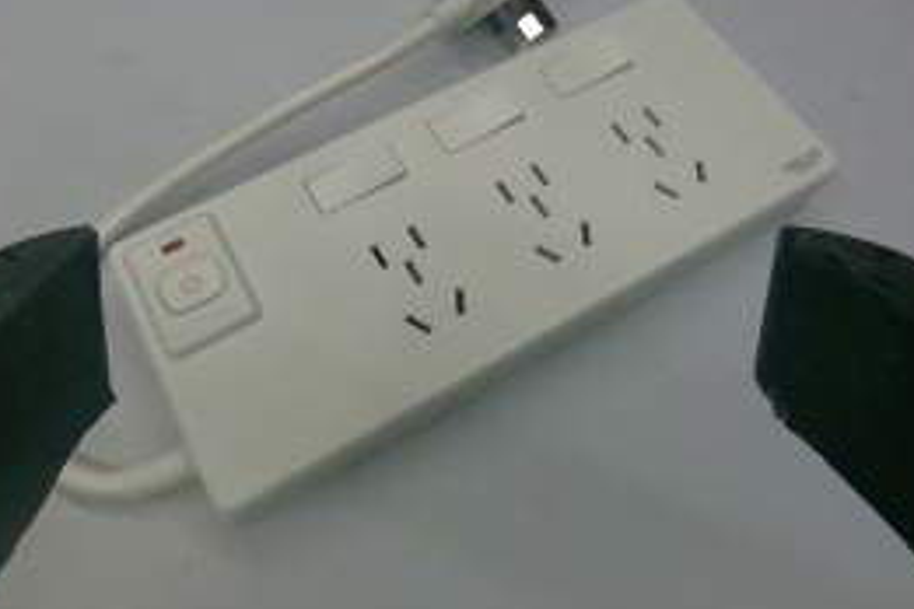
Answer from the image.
Dragging the mouse pointer from the power strip to the power button at 194,281 in this image, which way would it move, left or right?
Answer:
left
If paper is unrolled rightward across the image from beyond both, which of the power button at 194,281 or the power strip vanishes under it first?
Answer:
the power button
